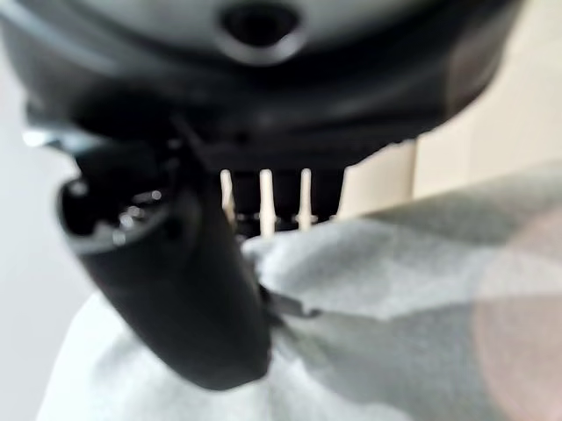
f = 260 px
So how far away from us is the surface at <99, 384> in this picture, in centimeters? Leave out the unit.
14.5
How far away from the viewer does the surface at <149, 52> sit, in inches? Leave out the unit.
1.7
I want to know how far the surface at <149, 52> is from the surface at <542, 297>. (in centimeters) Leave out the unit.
15.3
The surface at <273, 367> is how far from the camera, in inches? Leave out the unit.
4.7
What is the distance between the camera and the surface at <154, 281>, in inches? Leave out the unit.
2.6
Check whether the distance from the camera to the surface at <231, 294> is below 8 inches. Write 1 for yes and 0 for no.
1
